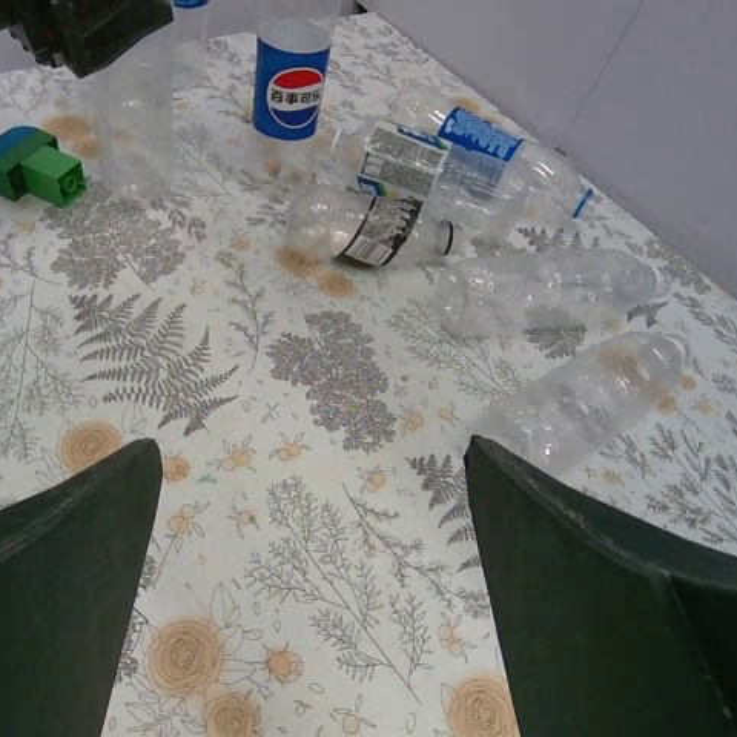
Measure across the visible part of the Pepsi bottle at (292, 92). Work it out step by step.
Real size ≈ 5.5 cm
Endpoints: (255, 90), (323, 95)
Size in pixels = √((323 − 255)² + (95 − 90)²) = 68 px
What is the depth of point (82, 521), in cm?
10.0
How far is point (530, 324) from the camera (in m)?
0.49
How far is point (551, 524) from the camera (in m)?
0.10
